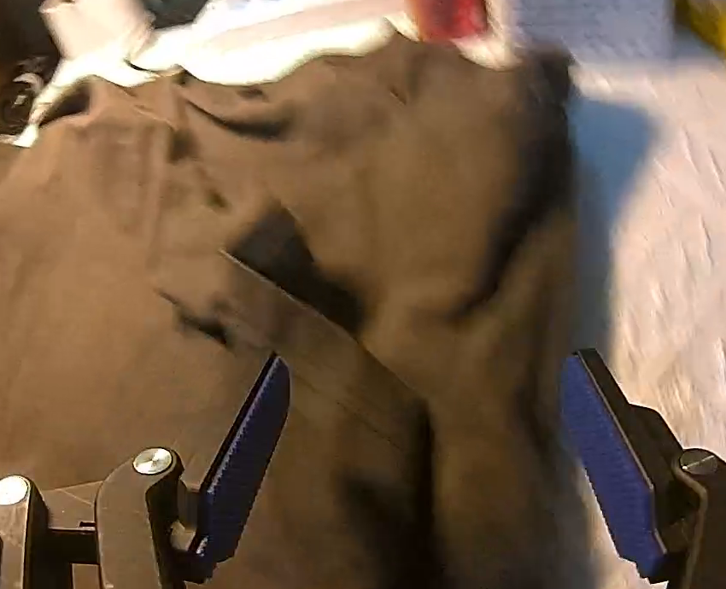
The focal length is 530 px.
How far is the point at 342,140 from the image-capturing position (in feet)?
0.743

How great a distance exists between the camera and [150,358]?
0.635 ft

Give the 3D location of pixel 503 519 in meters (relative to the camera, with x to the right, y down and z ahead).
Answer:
(0.035, 0.061, 0.127)

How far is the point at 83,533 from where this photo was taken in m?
0.070

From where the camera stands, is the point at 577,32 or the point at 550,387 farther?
the point at 577,32

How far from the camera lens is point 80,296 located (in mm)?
224

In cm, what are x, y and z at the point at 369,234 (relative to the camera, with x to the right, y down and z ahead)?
(0.2, -2.3, 19.7)

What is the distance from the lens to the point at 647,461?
7.4cm

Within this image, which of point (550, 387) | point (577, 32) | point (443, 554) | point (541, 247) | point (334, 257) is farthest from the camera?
point (577, 32)

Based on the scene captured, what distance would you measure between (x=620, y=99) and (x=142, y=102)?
0.895ft

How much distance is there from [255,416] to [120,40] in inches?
16.81

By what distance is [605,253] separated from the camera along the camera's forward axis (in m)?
0.169

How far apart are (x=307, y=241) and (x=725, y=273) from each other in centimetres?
15.5

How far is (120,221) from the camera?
0.245 m

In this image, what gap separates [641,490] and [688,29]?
273 mm

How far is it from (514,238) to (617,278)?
39 millimetres

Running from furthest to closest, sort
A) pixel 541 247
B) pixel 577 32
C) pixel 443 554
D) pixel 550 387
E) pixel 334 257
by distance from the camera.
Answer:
pixel 577 32 > pixel 334 257 > pixel 541 247 > pixel 550 387 > pixel 443 554

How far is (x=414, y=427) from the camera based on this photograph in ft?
0.489

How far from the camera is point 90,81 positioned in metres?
0.280

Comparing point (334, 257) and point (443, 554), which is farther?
point (334, 257)

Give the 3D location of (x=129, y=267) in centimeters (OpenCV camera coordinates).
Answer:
(-10.8, -0.9, 22.5)

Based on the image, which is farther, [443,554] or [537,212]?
[537,212]

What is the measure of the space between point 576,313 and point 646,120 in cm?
10.8
